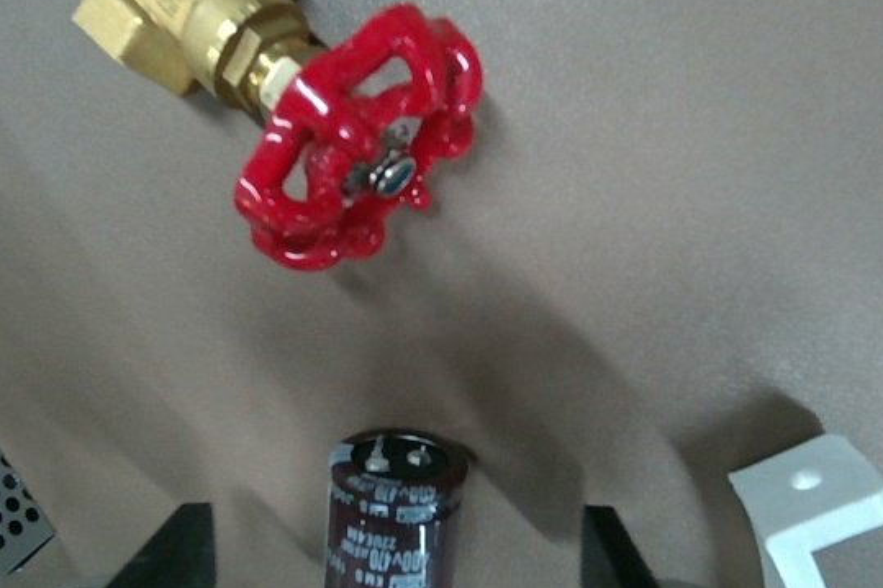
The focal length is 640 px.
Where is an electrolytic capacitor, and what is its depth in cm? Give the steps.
Pixel: (393, 479)
Endpoints: (326, 550), (453, 556)
Apparent size = sqrt((453 - 326)^2 + (556 - 550)^2) = 127 px
Actual size ≈ 2.8 cm
Distance = focal length * actual size / apparent size = 640 * 2.8 / 127 = 14.1 cm
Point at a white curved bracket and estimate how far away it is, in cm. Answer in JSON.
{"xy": [816, 495], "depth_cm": 12.6}
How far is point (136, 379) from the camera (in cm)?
15.8
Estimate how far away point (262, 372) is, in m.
0.154
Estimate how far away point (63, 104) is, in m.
0.144
